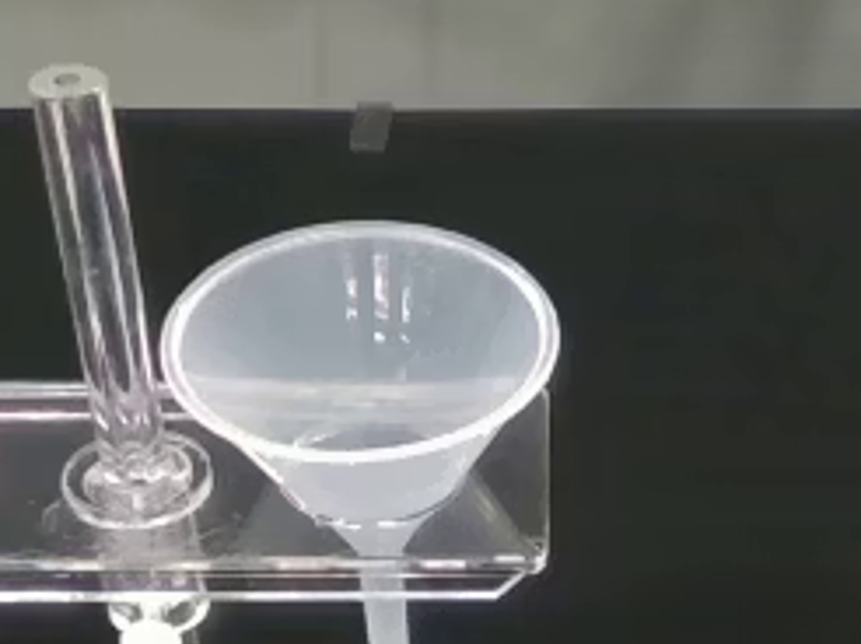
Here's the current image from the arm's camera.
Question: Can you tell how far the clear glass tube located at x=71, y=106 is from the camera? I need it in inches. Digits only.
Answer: 17.9

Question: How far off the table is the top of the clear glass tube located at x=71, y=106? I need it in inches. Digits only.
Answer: 11.1

